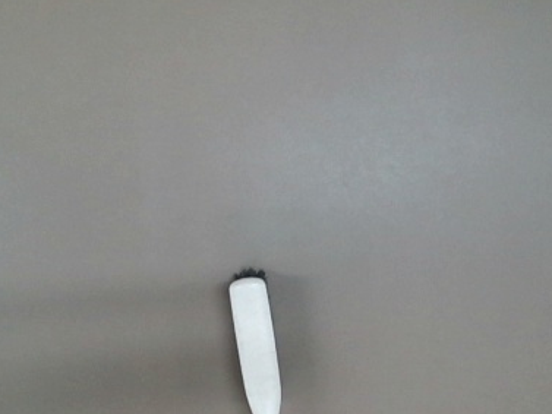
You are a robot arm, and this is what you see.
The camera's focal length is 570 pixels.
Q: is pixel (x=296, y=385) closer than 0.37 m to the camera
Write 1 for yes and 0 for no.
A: 0
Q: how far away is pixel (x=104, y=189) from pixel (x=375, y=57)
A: Around 0.328 m, point to point.
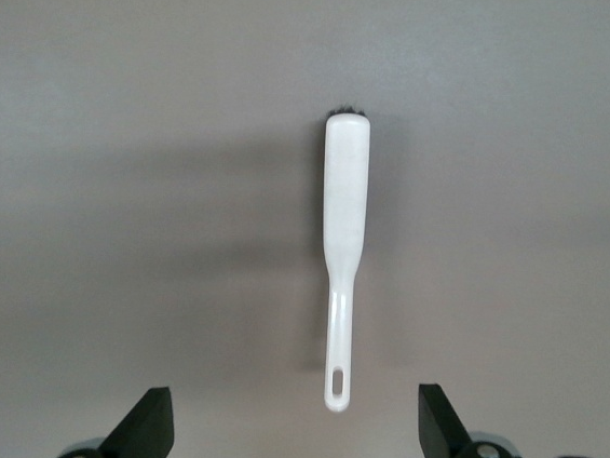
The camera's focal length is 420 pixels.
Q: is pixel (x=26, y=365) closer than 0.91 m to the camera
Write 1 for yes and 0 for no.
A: 1
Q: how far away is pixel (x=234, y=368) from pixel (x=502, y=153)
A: Around 0.378 m, point to point.
